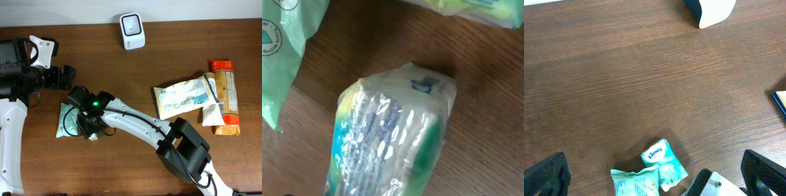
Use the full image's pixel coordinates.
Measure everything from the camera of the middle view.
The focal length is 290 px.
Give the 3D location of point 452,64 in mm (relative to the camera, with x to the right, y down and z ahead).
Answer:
(26, -15, 125)

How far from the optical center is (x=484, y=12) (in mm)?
91

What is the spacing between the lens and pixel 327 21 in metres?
0.133

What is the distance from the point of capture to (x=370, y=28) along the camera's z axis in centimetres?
12.9

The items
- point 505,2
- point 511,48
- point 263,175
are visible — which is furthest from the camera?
point 263,175

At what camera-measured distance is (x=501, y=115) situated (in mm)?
125

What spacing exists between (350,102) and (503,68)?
0.226 feet

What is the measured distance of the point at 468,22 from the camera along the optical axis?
120mm

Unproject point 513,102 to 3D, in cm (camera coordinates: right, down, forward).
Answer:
(5.1, 0.2, 12.3)

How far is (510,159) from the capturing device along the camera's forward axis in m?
0.128

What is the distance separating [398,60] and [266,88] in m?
0.058

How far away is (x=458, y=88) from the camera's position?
127 millimetres

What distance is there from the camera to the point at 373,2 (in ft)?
0.414

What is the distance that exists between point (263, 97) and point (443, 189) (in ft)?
0.306

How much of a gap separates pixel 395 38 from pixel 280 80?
0.052 metres

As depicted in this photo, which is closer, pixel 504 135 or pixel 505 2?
pixel 505 2

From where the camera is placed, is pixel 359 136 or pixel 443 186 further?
pixel 443 186

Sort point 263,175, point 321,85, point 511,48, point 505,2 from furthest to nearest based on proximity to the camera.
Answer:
point 263,175 → point 321,85 → point 511,48 → point 505,2

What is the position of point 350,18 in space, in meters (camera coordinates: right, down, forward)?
(-0.019, -0.036, 0.130)

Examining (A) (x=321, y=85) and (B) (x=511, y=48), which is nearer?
(B) (x=511, y=48)

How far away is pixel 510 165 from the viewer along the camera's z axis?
5.08 inches

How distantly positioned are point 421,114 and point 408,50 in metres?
0.052

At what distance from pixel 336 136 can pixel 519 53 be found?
8.1 centimetres
